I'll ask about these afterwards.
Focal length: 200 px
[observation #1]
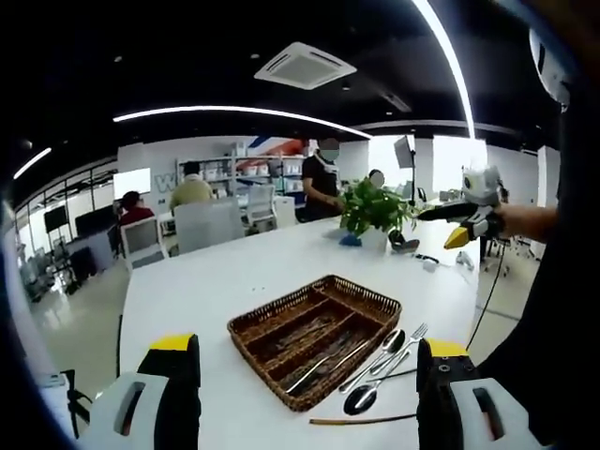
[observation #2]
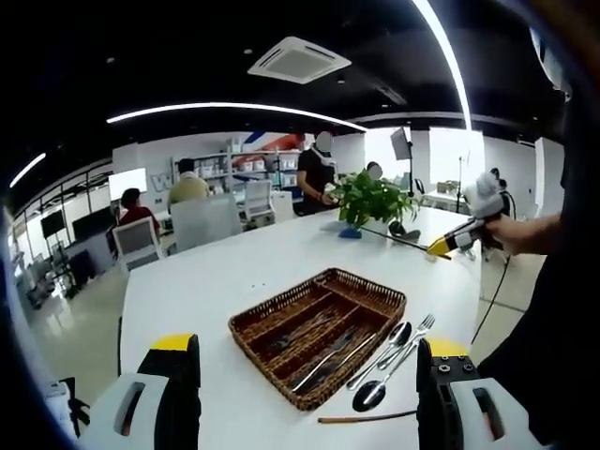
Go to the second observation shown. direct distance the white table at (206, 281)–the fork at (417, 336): 25.5 in
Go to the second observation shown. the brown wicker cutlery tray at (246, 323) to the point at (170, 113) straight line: 185.7 in
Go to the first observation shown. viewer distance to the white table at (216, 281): 25.1 in
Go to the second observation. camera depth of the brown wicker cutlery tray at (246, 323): 16.2 in
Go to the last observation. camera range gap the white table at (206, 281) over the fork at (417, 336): 9.4 in
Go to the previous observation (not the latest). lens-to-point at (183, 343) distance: 3.2 in
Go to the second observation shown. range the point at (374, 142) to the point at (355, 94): 78.0 in
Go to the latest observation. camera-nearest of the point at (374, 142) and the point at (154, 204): the point at (154, 204)
